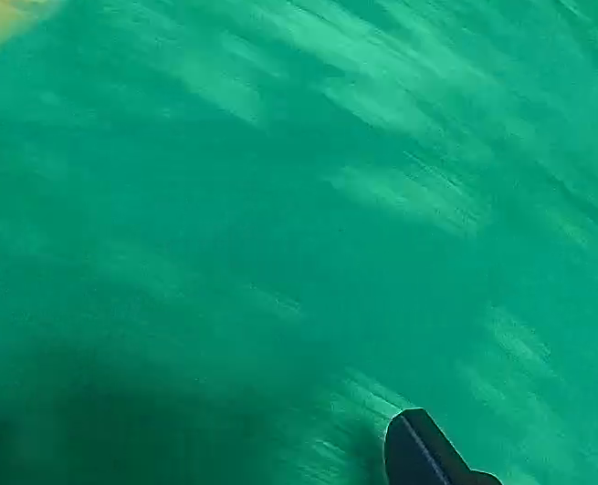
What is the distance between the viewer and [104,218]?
15.6cm

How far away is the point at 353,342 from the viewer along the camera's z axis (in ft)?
0.473

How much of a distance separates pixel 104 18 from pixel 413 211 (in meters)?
0.151

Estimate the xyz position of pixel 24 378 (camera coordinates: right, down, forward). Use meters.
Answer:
(-0.067, 0.034, 0.125)

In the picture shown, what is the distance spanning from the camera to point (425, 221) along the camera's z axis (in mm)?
172

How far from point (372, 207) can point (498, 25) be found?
150 millimetres

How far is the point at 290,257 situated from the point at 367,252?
0.023m

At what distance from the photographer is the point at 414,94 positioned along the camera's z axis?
0.683ft

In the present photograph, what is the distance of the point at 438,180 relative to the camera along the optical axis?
7.21 inches

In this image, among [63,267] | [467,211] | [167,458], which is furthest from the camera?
[467,211]

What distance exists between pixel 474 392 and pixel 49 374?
109 millimetres

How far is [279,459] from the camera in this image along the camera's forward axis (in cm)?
12.4

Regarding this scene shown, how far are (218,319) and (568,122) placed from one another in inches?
6.67

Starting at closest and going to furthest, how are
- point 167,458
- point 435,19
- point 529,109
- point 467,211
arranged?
point 167,458, point 467,211, point 529,109, point 435,19

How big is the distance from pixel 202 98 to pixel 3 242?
0.085 metres

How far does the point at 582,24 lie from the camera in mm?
278

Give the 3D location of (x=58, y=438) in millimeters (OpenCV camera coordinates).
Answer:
(-55, 46, 118)

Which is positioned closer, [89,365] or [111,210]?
[89,365]

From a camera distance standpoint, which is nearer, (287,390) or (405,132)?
(287,390)

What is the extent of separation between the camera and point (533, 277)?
0.543 ft

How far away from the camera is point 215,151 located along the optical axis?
0.580ft

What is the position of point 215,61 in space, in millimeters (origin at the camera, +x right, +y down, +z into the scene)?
(-30, -69, 206)

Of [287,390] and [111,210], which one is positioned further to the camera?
[111,210]
